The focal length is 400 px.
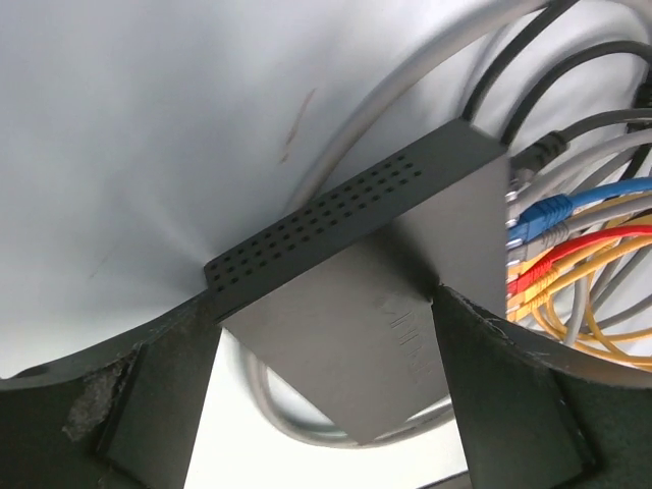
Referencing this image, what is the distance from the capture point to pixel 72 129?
0.10 metres

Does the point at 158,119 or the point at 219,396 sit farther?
the point at 219,396

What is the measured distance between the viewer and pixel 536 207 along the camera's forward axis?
163mm

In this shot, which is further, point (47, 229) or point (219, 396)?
point (219, 396)

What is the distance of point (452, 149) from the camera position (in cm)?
12.9

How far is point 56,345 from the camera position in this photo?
0.409 feet

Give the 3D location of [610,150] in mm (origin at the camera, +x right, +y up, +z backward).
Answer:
(118, 41, -165)

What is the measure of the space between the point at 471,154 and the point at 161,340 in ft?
0.34

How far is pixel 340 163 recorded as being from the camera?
13.7cm

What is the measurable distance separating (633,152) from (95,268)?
23.6cm

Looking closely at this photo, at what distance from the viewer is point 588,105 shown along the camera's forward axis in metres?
0.18

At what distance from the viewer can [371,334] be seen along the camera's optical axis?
0.15 m

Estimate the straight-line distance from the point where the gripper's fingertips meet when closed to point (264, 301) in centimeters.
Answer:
3.4

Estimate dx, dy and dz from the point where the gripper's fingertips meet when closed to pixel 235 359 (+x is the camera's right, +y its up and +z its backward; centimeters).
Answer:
(-3.8, -3.0, -1.9)

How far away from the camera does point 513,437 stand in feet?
0.28

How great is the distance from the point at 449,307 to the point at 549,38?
0.357 ft

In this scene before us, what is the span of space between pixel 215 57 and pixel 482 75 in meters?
0.09

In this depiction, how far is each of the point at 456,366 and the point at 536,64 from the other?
0.12 meters

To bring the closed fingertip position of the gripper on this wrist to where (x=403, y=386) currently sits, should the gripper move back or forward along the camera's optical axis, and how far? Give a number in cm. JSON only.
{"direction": "forward", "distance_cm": 3.7}

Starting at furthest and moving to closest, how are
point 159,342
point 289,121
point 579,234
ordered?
point 579,234 → point 289,121 → point 159,342

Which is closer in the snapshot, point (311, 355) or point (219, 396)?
point (311, 355)

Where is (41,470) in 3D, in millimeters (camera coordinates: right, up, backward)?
(-45, -35, -62)

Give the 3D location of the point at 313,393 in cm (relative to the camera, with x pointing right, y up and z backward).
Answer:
(-0.7, -5.9, -16.2)

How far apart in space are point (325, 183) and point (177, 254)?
54 mm

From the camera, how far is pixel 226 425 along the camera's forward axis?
193 mm

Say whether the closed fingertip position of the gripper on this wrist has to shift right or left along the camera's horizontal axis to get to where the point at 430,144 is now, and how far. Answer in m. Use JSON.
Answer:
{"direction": "right", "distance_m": 0.036}

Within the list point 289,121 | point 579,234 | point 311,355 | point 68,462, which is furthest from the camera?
point 579,234
